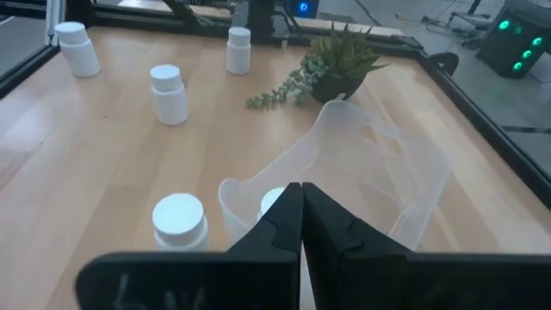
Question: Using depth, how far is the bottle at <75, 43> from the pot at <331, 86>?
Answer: The distance is about 37.8 centimeters.

